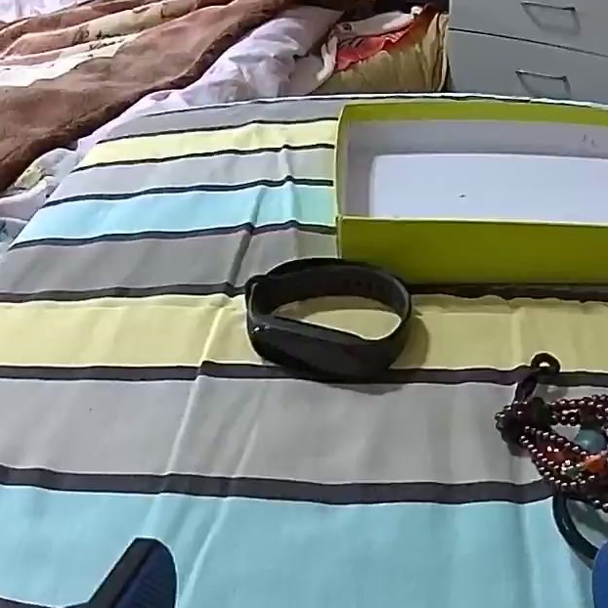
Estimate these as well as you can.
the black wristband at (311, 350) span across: 0.067 m
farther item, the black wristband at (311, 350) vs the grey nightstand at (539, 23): the grey nightstand
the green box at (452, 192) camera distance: 0.318 m
